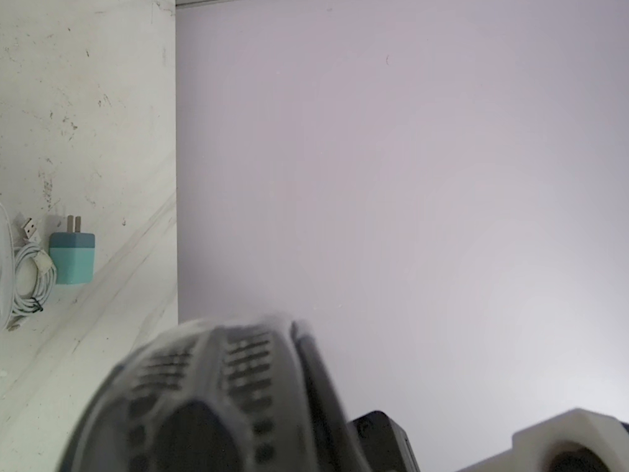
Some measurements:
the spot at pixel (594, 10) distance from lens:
73.6 cm
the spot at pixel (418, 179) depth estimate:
75.9 cm
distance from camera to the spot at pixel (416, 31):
75.1 cm
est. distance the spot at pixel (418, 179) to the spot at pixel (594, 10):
37.5 cm
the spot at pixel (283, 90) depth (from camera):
76.4 cm
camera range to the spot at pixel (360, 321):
76.9 cm
